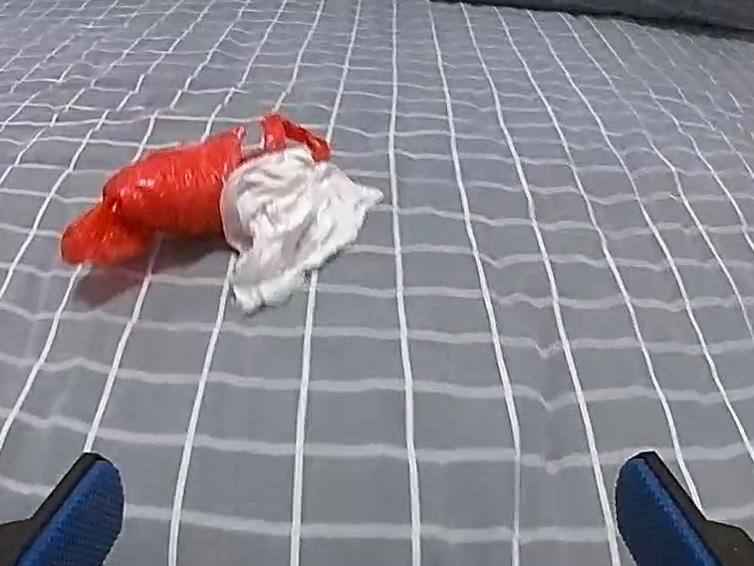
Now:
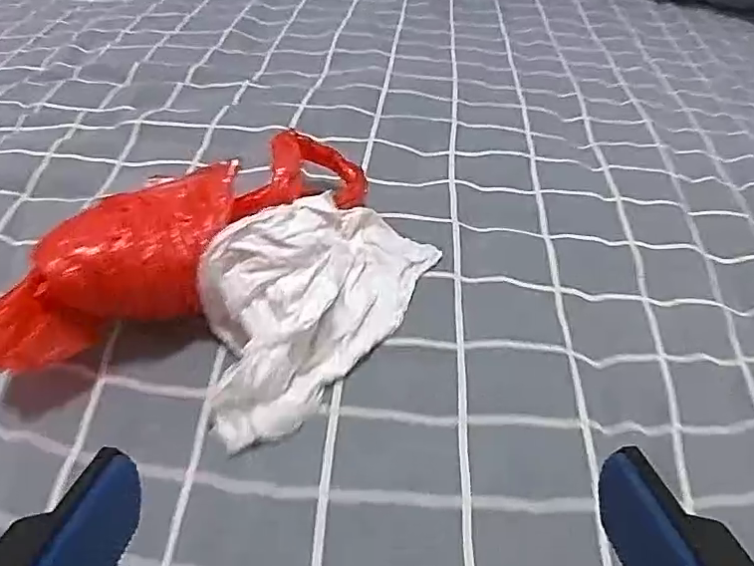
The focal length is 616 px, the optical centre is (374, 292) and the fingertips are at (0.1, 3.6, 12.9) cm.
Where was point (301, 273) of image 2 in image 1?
[289, 195]
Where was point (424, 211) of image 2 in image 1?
[371, 170]
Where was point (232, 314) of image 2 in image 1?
[243, 224]
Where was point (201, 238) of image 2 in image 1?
[221, 176]
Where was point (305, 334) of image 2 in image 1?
[293, 236]
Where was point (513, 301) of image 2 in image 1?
[435, 223]
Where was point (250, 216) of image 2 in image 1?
[255, 160]
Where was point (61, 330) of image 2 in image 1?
[125, 237]
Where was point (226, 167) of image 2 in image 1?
[235, 133]
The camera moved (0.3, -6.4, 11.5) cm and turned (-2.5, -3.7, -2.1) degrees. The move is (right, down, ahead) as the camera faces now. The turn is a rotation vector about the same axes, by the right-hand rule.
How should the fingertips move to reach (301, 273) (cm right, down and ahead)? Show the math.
Same point in image 1: (289, 195)
Lens distortion: small
Without the rotation = (289, 195) rotated by (2.5, 3.7, 2.1) degrees = (333, 166)
Shift in y = 166 - 273 = -107 px
Pixels from centre = 166 - 292 = -126 px
Depth = (focal length * move down - pixels from centre * move ahead) / shift = (616 * (-6.4) - (-126) * 11.5) / (-107) = (-3942.4 - (-1449)) / (-107) = -2493.4 / (-107) = 23.3 cm
Right of the camera = (x - centre x) * depth / focal length = (301 - 374) * 23.3 / 616 = -2.8 cm
Down from the camera = (y - centre y) * depth / focal length = (273 - 292) * 23.3 / 616 = -0.7 cm
From the fingertips = (right, down, depth) - fingertips = (-2.8, -0.7, 23.3) - (0.1, 3.6, 12.9) = (-2.9, -4.3, 10.4) cm
If I closed now, would that point be between the fingertips? no
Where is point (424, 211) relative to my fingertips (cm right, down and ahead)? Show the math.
Same point in image 1: (371, 170)
Lens distortion: small
Without the rotation = (371, 170) rotated by (2.5, 3.7, 2.1) degrees = (416, 142)
Shift in y = 142 - 211 = -69 px
Pixels from centre = 142 - 292 = -150 px
Depth = (focal length * move down - pixels from centre * move ahead) / shift = (616 * (-6.4) - (-150) * 11.5) / (-69) = (-3942.4 - (-1725)) / (-69) = -2217.4 / (-69) = 32.1 cm
Right of the camera = (x - centre x) * depth / focal length = (424 - 374) * 32.1 / 616 = 2.6 cm
Down from the camera = (y - centre y) * depth / focal length = (211 - 292) * 32.1 / 616 = -4.2 cm
From the fingertips = (right, down, depth) - fingertips = (2.6, -4.2, 32.1) - (0.1, 3.6, 12.9) = (2.5, -7.8, 19.2) cm
If I closed now, would that point be between the fingertips? no
